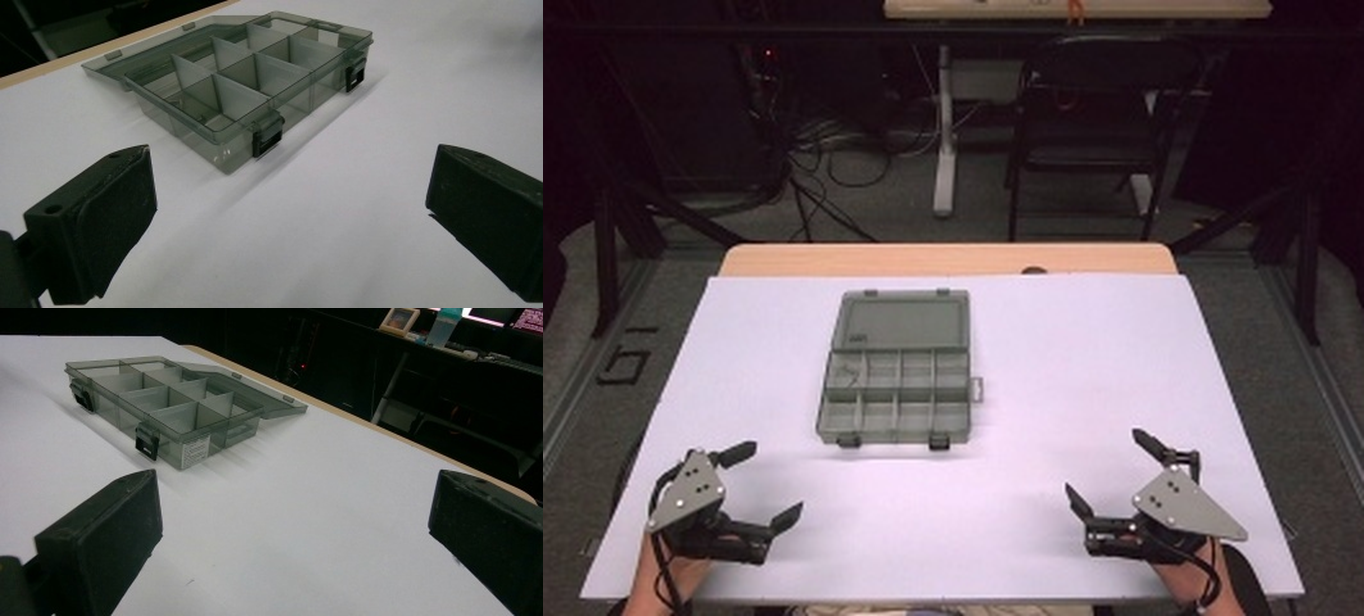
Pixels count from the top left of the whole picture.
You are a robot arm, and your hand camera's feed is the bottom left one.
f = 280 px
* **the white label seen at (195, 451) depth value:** 0.26 m
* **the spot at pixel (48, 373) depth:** 0.37 m
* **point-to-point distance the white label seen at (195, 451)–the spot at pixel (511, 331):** 1.79 m
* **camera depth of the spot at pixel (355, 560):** 0.22 m
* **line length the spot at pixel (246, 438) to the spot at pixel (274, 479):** 0.08 m
